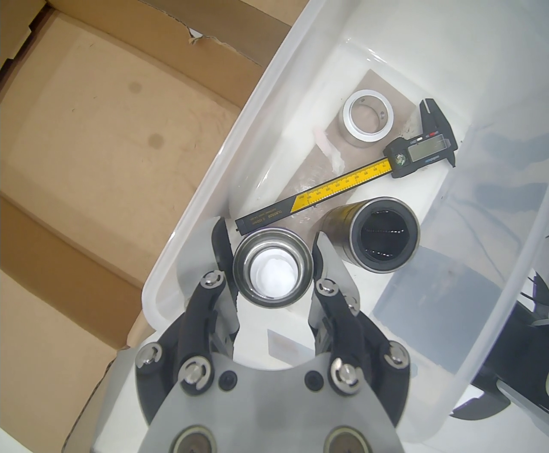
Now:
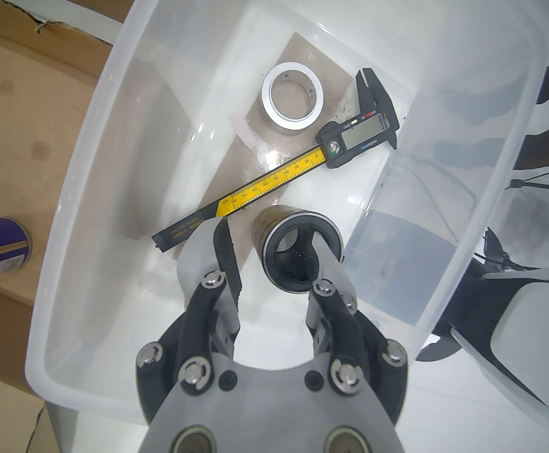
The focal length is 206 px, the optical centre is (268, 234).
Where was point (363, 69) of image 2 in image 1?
[425, 99]
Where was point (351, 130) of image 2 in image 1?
[417, 145]
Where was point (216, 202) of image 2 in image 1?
[293, 196]
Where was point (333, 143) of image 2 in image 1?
[399, 156]
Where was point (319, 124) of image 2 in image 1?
[387, 140]
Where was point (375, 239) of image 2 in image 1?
[439, 245]
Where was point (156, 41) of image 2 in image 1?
[297, 57]
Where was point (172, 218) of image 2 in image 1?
[253, 207]
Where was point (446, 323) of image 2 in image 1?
[491, 376]
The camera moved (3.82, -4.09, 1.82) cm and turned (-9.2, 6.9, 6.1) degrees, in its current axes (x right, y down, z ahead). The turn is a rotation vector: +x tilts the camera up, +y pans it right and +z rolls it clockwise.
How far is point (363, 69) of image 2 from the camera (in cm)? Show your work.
Match in image 1: (425, 99)
Lens distortion: too large to triangulate
Estimated depth ≈ 16.8 cm
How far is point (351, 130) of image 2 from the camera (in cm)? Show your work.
Match in image 1: (417, 145)
Lens distortion: too large to triangulate
Estimated depth ≈ 16.7 cm
